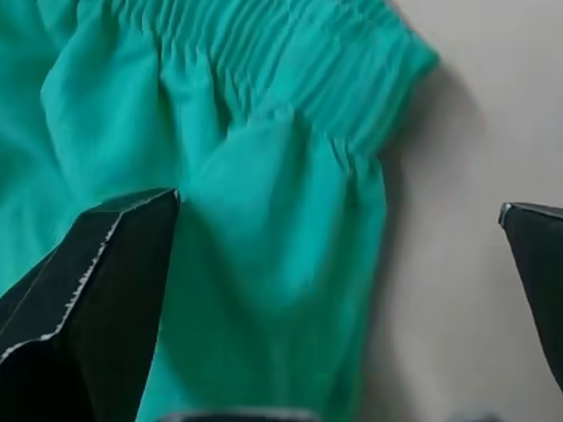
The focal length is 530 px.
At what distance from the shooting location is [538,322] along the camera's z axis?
0.292 feet

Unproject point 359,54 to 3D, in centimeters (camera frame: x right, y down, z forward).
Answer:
(1.6, -3.2, 10.4)

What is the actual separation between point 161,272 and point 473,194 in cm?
6.7

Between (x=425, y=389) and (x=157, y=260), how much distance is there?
0.214 ft

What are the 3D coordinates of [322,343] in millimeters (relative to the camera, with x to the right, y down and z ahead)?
(8, 25, 103)

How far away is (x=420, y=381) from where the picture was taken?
115mm

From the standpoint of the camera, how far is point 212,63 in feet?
0.38

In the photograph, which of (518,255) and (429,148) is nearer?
(518,255)

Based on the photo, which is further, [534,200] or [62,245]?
[534,200]

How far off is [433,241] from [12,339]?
85 mm

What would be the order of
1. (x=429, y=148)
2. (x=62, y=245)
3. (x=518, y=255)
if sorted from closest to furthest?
(x=62, y=245), (x=518, y=255), (x=429, y=148)

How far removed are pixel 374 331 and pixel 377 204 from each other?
0.091 feet

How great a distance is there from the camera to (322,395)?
0.10 m

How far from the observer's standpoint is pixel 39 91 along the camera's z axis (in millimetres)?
118

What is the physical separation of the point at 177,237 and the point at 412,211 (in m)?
0.05

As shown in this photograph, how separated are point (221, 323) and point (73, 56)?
0.07m

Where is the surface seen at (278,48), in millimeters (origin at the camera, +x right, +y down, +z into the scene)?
(0, -34, 110)

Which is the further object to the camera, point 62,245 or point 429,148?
point 429,148

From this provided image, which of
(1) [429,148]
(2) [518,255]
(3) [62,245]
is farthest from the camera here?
(1) [429,148]

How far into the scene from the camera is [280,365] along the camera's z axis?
99mm

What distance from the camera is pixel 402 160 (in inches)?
4.59

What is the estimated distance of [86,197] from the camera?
4.29 inches

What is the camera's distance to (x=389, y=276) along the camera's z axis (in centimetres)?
11.6
